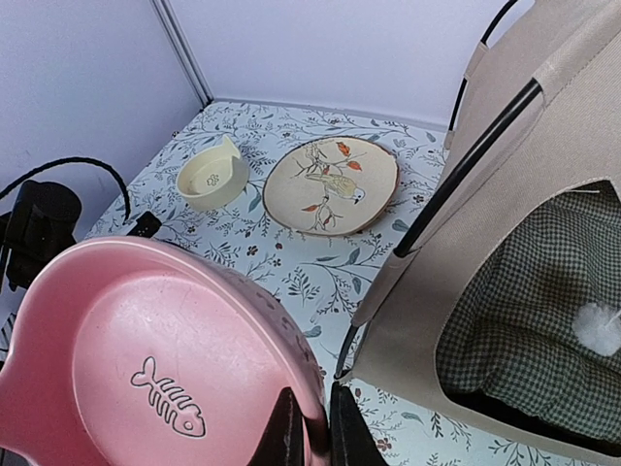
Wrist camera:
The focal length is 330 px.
Query: Please determine how far apart the spot at 274,185 and the green-checked cushion at 523,311 are. Give it in inches.
Result: ~14.8 inches
Query: So how far away from us is the green-checked cushion at 523,311 in this picture (inches)?
Result: ~11.1 inches
Query: Depth reading at the tent wall at 514,194 (inches)?
Result: ~5.3 inches
Query: Can you estimate how far the spot at 55,211 is from the spot at 424,217 (inches)?
Result: ~12.2 inches
Query: I want to know how far the spot at 55,211 is from the camera. Give it in inches.
Result: ~9.7 inches
